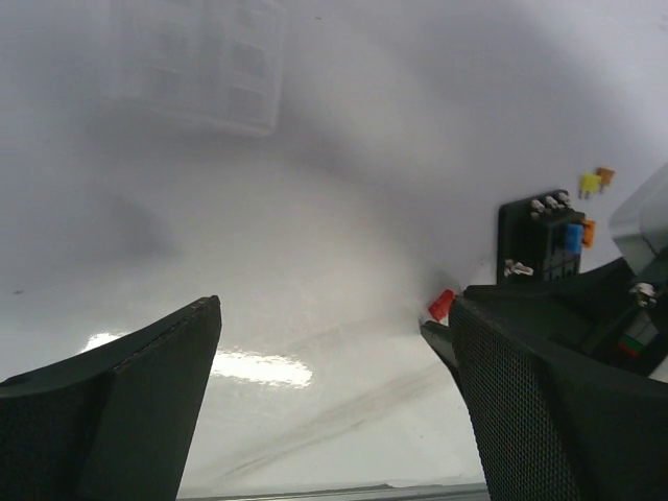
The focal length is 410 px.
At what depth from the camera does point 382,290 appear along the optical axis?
23.3 cm

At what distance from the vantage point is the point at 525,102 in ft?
0.846

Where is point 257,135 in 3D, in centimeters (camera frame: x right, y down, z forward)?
(-3.3, -5.1, 17.7)

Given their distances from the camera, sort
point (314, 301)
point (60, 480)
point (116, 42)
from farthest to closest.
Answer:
point (314, 301)
point (116, 42)
point (60, 480)

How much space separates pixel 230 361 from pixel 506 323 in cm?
13.1

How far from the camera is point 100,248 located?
0.157 metres

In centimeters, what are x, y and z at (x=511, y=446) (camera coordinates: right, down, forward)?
(4.3, 4.6, 9.7)

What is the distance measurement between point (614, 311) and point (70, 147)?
0.225 m

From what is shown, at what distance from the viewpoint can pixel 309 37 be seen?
178 mm

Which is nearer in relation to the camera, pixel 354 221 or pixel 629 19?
pixel 354 221

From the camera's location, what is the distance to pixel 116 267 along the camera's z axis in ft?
0.527

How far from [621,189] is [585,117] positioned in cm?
9.0

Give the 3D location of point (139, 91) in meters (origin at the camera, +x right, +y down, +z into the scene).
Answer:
(-0.073, -0.060, 0.151)

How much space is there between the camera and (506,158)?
0.260 m

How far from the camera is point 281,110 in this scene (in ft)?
0.589

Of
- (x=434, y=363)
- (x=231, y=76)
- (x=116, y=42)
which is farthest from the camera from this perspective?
(x=434, y=363)

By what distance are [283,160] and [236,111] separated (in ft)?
0.095

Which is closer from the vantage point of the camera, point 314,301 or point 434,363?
point 314,301

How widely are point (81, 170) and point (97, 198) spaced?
0.011 m

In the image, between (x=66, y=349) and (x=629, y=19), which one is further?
(x=629, y=19)

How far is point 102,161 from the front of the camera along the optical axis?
5.91 inches

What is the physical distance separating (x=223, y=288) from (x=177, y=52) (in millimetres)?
98

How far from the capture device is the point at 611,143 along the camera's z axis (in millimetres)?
318
